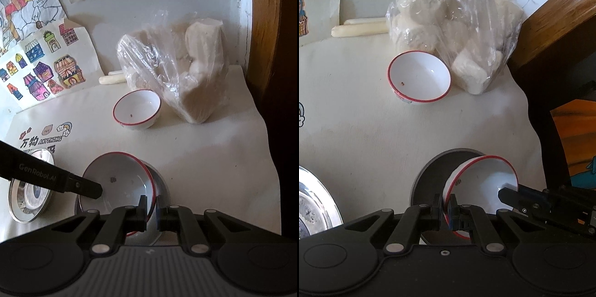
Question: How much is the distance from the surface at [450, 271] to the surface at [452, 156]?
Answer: 148mm

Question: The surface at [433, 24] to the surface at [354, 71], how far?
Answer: 136mm

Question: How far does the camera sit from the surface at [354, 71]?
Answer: 213mm

